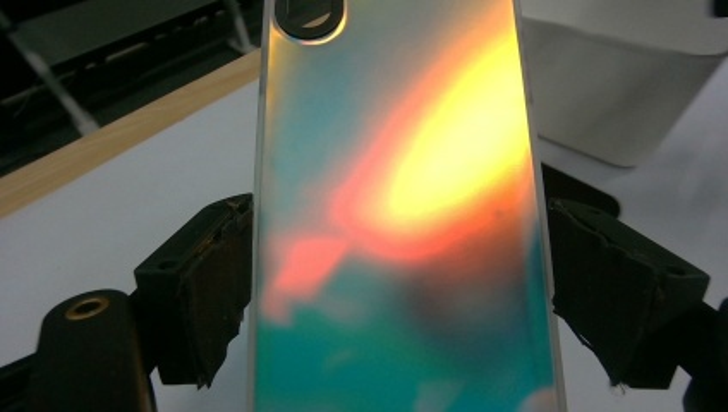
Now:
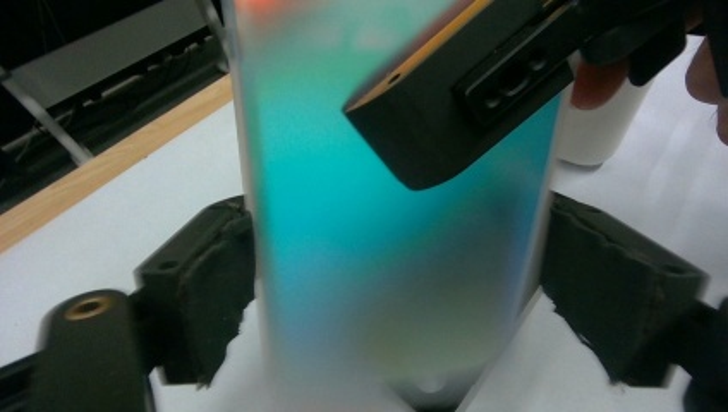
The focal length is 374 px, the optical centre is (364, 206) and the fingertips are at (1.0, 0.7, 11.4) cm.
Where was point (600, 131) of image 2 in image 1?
[638, 133]
